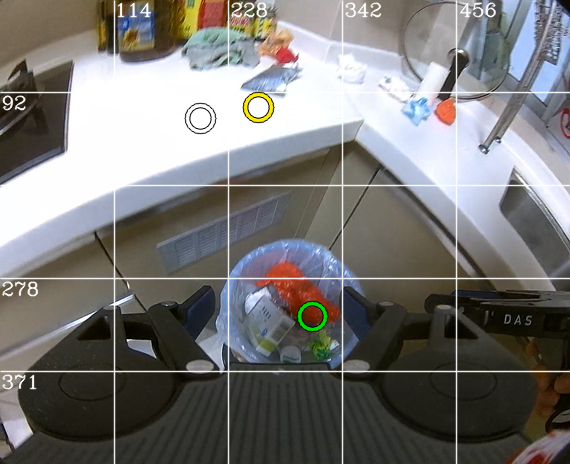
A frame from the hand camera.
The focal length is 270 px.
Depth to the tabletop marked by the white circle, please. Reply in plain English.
It's about 28.2 centimeters away.
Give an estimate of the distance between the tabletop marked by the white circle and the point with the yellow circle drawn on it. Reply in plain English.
Approximately 8.0 centimeters.
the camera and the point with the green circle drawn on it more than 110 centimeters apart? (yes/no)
no
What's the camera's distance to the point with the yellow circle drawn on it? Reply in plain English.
About 31.8 centimeters.
